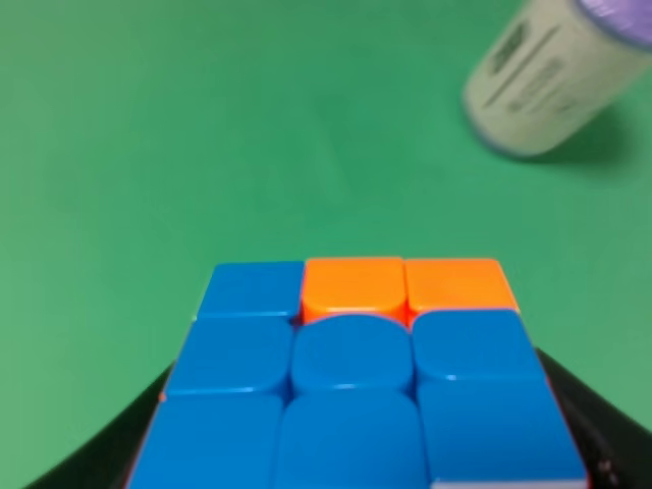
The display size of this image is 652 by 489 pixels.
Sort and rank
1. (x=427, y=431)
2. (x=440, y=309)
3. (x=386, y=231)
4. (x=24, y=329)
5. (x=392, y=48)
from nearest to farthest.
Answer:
(x=427, y=431) → (x=440, y=309) → (x=24, y=329) → (x=386, y=231) → (x=392, y=48)

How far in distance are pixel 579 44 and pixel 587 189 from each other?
12.0 cm

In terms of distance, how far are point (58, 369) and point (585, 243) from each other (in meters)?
0.282

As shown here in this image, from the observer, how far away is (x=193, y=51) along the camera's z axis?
0.330m

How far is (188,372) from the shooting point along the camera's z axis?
8.5 cm

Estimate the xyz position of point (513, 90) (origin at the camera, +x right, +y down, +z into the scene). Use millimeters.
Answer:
(93, -80, 316)

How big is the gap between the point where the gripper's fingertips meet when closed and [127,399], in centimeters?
16.7

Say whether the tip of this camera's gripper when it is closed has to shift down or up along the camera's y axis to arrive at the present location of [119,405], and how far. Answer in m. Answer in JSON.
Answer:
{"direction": "down", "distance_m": 0.036}

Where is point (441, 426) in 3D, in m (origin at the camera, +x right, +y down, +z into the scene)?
(0.013, 0.021, 0.073)

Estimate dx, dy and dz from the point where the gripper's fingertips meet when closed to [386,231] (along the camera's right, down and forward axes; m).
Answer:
(0.025, -0.039, 0.200)

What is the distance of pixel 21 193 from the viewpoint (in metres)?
0.279

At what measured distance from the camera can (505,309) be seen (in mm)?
95

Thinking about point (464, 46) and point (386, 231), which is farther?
point (464, 46)

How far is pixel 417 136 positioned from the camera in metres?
0.352

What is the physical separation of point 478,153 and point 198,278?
0.582 ft

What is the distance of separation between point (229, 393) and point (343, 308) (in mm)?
24

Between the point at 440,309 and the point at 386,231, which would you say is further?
the point at 386,231

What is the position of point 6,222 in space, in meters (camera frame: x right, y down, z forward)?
(-0.142, -0.011, 0.273)

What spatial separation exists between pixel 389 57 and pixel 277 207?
124 millimetres

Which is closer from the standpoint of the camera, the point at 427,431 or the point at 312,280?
the point at 427,431

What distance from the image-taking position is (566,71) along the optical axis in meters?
0.289

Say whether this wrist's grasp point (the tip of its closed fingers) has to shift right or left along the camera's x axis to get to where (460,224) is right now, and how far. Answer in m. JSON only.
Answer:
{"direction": "right", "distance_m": 0.067}

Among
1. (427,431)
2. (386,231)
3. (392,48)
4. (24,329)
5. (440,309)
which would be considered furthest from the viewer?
(392,48)

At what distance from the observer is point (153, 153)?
0.303 metres

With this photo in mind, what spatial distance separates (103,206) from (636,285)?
0.291 metres

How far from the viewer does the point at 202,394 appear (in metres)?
0.081

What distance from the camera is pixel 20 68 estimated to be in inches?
11.79
